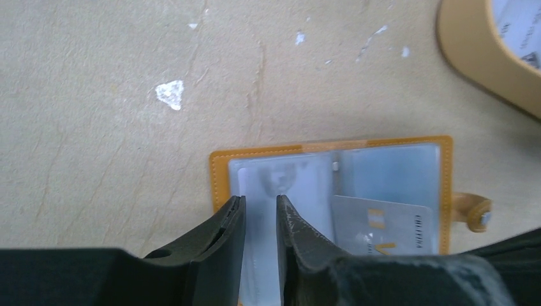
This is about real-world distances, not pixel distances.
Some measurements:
Distance between the point at <34, 136> and the point at <512, 227> please
Answer: Approx. 32.8 cm
distance from the oval tan tray at <471, 70> to the point at <109, 196>? If something is missing from the image, reply "n/a".
Answer: Approx. 23.5 cm
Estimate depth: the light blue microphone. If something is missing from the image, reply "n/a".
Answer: n/a
Estimate the distance that separates the point at <349, 119> and the point at <2, 125>.
Answer: Approx. 20.3 cm
